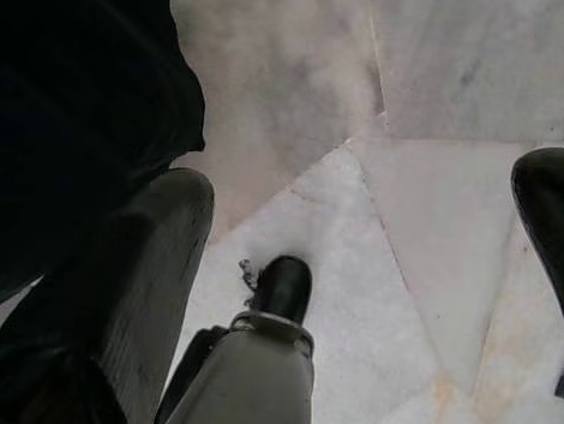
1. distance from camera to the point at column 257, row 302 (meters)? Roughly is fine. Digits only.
0.62
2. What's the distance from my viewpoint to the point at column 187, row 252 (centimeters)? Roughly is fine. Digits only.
9
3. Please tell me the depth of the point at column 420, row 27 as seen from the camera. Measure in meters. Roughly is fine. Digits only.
0.61
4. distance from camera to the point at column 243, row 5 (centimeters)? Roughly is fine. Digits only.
63
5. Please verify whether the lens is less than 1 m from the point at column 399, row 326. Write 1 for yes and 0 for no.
1
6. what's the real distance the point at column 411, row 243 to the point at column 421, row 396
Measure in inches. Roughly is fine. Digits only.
8
